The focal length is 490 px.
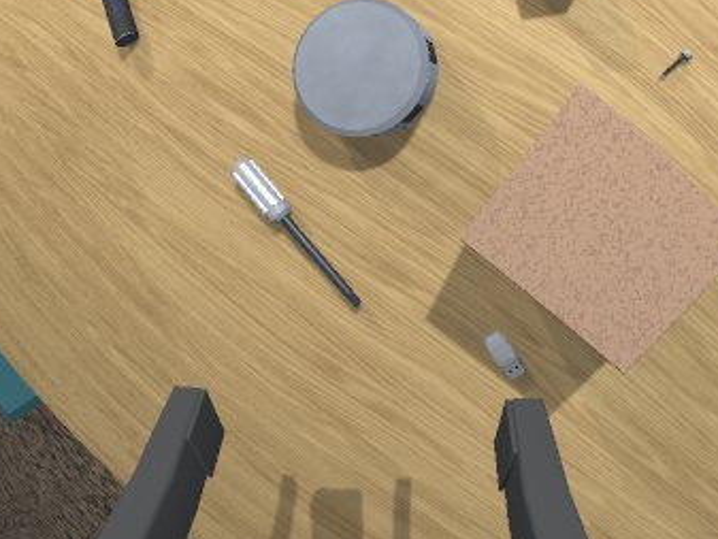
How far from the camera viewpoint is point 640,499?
12.19 inches

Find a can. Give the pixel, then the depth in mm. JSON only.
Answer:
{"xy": [365, 69], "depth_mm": 266}

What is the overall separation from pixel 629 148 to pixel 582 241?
0.152 ft

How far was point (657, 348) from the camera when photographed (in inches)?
10.99

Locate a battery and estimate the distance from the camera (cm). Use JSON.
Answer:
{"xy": [118, 9], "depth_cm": 33.3}

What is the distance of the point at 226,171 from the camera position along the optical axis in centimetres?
35.7

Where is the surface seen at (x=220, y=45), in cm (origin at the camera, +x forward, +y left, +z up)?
(33.1, 10.5, 16.6)

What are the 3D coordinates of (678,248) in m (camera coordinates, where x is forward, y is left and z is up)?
(0.182, -0.138, 0.012)

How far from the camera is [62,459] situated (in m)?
1.789

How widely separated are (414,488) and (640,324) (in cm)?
25.5

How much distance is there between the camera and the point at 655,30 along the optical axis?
0.757ft

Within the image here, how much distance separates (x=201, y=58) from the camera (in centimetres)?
33.9

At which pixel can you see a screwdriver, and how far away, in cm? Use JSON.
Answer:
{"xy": [282, 214], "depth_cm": 33.2}

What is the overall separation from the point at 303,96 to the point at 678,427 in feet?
1.109

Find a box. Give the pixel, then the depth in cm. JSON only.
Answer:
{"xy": [606, 231], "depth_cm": 19.3}

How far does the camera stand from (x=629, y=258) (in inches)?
7.56

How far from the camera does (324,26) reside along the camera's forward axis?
0.267 m

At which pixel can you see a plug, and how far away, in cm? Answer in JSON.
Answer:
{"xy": [503, 354], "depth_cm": 31.0}
